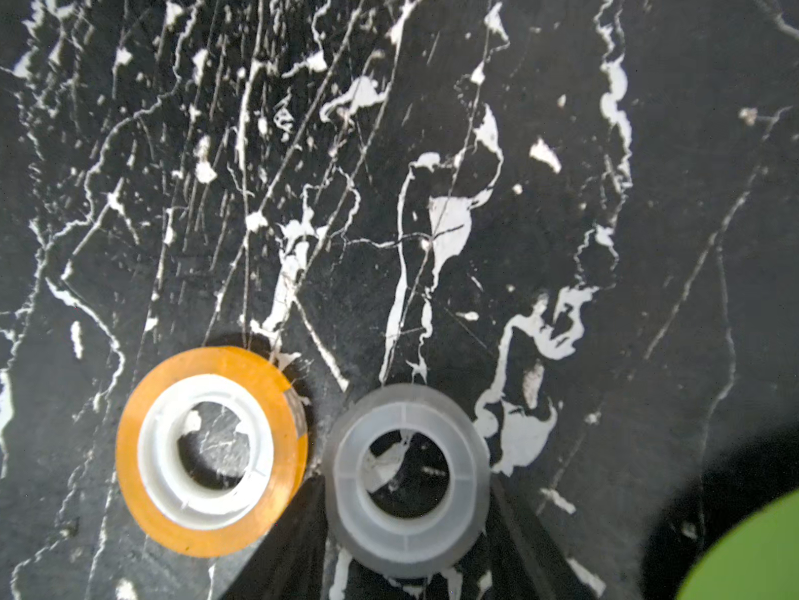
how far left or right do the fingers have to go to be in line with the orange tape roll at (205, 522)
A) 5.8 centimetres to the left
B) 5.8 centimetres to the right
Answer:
A) 5.8 centimetres to the left
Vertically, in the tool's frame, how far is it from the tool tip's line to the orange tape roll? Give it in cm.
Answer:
0.8 centimetres down.
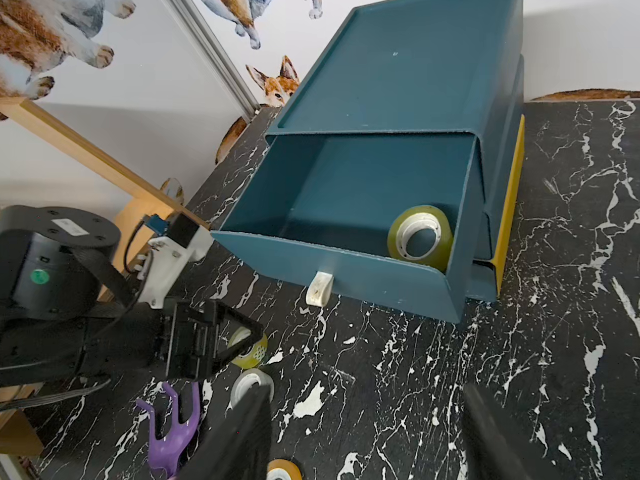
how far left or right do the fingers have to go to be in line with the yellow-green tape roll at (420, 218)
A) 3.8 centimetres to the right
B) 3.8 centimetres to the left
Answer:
A) 3.8 centimetres to the right
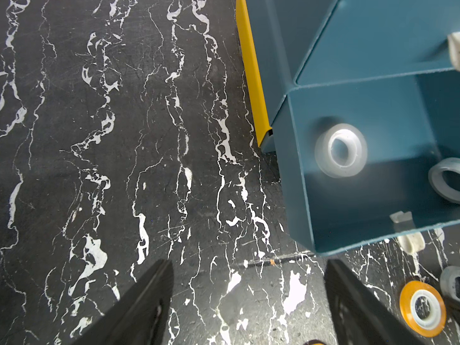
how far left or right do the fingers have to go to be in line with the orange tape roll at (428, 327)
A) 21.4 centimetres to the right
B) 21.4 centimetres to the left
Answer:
A) 21.4 centimetres to the right
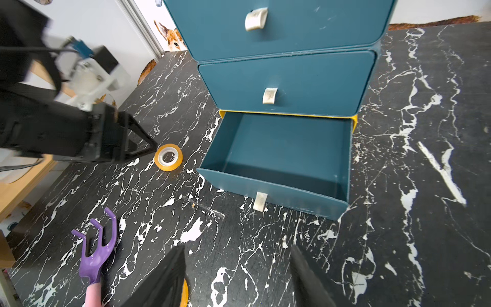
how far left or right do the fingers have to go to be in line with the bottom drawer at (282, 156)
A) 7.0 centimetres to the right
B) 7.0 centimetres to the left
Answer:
A) 7.0 centimetres to the right
